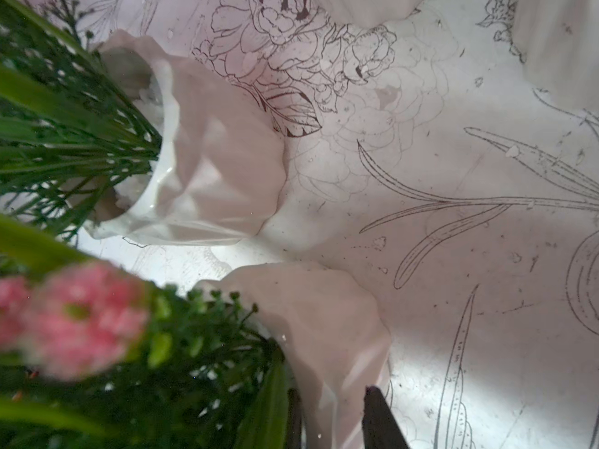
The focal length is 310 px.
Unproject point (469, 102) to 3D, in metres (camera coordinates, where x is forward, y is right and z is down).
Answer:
(0.149, 0.086, -0.058)

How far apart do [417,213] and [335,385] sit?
95 millimetres

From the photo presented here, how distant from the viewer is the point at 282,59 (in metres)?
0.202

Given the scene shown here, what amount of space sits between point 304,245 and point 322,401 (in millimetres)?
101

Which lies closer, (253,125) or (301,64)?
(253,125)

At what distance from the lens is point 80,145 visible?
12.4 centimetres

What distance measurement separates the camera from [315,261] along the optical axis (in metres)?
0.182

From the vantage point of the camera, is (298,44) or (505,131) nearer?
(505,131)

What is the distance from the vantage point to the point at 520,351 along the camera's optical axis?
13.1 cm

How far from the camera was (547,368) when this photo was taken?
126 mm

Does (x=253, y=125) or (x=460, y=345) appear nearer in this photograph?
(x=460, y=345)

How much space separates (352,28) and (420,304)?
0.152 m

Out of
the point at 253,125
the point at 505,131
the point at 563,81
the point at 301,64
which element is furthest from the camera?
the point at 301,64

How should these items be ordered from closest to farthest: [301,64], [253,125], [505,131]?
[505,131] → [253,125] → [301,64]

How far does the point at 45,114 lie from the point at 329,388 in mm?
114

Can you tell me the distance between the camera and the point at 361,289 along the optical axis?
162 mm

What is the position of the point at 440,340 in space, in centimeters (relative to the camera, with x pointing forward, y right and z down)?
(14.7, 7.2, 5.4)

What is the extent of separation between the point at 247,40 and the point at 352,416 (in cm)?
21.6

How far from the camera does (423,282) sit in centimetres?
15.3

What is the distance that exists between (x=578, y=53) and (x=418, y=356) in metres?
0.136

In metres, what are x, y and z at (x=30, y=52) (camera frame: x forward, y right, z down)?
(0.103, -0.080, -0.048)

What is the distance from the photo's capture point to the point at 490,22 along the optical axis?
5.78 inches

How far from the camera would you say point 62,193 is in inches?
5.28
